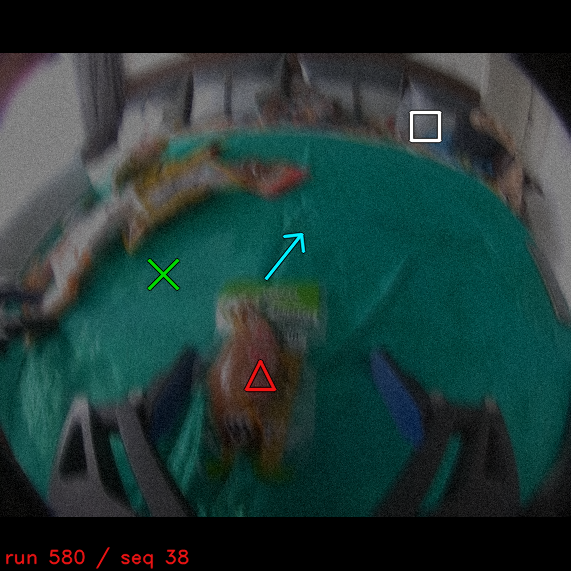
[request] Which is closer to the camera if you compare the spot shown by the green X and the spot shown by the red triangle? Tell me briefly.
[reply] the spot shown by the red triangle
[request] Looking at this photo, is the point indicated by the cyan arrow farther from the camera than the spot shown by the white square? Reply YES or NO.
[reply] NO.
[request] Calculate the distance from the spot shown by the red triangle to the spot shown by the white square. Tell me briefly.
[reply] It's about 130.8 centimetres.
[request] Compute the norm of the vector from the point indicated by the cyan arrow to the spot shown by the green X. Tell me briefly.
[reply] Looks like 11.6 centimetres.
